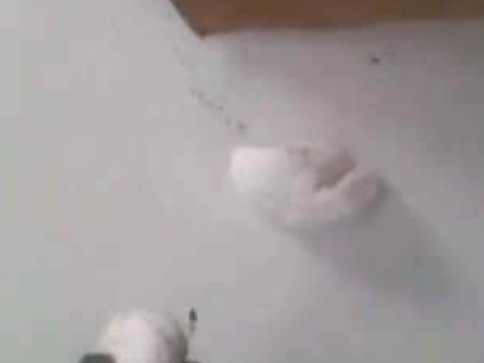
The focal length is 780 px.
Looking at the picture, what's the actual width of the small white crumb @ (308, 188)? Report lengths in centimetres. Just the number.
1.8
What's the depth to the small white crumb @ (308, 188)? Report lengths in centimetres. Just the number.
16.3
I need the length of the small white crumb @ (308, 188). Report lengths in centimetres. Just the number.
3.0
